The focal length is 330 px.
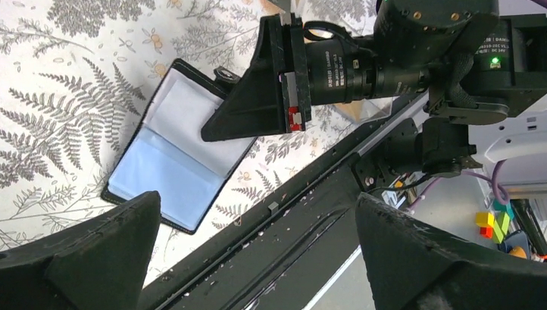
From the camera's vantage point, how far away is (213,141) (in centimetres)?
30.2

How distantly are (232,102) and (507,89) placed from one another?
218 millimetres

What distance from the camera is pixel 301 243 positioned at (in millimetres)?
445

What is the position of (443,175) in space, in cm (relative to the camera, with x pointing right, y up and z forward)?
(24.8, -3.0, 48.4)

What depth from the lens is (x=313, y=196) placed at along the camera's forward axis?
470 mm

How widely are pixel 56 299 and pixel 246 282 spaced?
0.339m

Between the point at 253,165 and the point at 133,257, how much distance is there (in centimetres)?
30.6

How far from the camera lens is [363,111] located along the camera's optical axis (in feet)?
1.838

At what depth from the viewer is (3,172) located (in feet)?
0.887

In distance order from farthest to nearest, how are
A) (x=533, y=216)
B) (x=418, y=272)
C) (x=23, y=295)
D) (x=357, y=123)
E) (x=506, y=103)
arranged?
(x=533, y=216) > (x=357, y=123) > (x=506, y=103) > (x=418, y=272) > (x=23, y=295)

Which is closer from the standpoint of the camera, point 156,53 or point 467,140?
point 156,53

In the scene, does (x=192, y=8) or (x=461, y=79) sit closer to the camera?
(x=461, y=79)

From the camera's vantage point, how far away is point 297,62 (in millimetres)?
264

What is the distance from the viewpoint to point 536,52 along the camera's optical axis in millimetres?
259

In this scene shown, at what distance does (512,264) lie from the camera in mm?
72

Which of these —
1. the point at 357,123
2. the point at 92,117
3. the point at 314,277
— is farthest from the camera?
the point at 357,123

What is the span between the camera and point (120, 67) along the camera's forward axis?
34.1 cm

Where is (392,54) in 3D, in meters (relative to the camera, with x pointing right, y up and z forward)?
(0.088, 0.074, 0.243)

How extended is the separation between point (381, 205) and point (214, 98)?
0.713 ft

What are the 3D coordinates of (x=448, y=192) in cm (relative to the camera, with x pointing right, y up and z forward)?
(36.0, -7.6, 67.9)

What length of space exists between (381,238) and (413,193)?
0.530 meters

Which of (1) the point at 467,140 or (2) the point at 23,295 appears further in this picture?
(1) the point at 467,140

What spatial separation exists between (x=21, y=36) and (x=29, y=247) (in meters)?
0.305
